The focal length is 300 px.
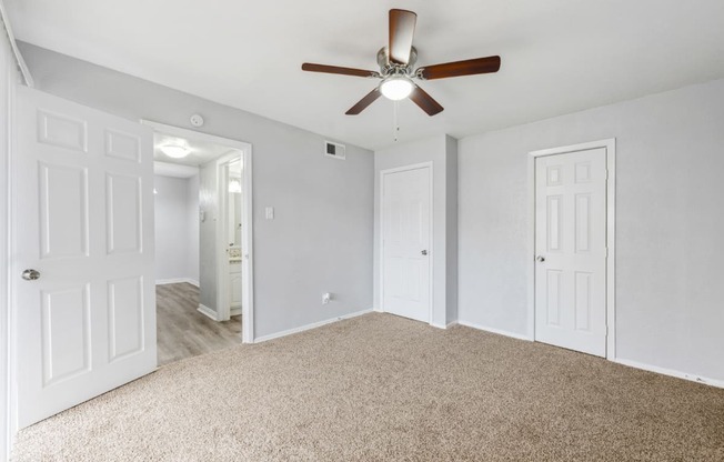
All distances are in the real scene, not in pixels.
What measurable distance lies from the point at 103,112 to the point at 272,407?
2.37 metres

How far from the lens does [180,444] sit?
1696mm

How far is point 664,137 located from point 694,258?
3.42ft

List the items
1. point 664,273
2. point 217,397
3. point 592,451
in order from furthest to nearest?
point 664,273 → point 217,397 → point 592,451

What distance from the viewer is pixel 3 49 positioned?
1.64m

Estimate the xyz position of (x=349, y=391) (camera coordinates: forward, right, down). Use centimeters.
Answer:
(226, -9, 119)

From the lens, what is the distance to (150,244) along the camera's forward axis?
2.48 metres

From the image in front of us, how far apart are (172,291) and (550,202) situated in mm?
6367

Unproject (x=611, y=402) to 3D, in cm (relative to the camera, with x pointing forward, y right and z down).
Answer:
(213, 175, 120)

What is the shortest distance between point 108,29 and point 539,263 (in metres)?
4.10

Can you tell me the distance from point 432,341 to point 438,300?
624mm

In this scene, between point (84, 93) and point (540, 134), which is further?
point (540, 134)

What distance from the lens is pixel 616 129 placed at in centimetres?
283

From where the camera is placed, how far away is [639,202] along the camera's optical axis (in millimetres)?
2723

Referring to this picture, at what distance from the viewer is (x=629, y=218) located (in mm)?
2771

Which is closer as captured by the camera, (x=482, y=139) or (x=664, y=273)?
(x=664, y=273)

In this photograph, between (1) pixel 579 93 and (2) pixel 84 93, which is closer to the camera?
(2) pixel 84 93

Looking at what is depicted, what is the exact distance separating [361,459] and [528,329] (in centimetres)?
254

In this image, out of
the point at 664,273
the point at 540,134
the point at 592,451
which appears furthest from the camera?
the point at 540,134

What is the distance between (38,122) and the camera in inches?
74.0

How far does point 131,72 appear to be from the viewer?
2375 mm

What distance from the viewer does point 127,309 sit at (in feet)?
7.60

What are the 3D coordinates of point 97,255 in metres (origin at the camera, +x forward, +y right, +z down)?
(2.14, -1.86, 0.18)
